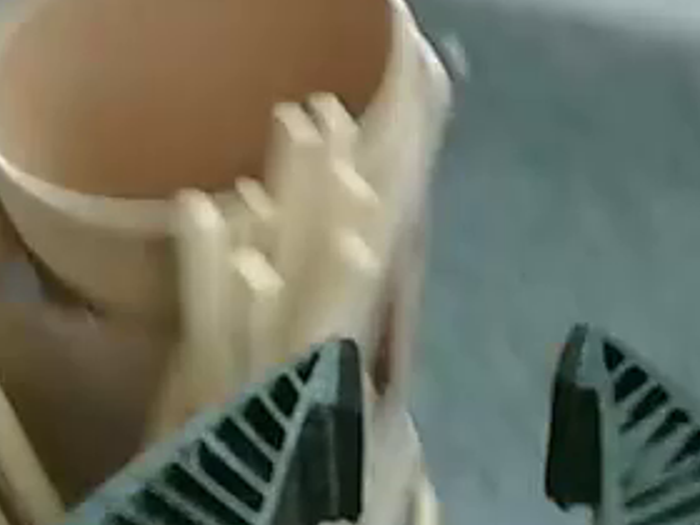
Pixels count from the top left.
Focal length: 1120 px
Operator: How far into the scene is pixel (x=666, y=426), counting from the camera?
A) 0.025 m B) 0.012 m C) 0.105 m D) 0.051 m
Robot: C
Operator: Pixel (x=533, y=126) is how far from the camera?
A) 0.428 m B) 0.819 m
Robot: A
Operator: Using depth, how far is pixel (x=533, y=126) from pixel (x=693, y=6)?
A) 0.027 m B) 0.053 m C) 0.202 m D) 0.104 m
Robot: D
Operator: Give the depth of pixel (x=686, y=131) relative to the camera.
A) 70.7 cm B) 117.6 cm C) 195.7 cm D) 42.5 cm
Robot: D
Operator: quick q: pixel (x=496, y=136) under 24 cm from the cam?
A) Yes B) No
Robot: B
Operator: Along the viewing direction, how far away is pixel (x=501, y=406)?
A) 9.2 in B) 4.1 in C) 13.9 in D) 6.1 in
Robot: C
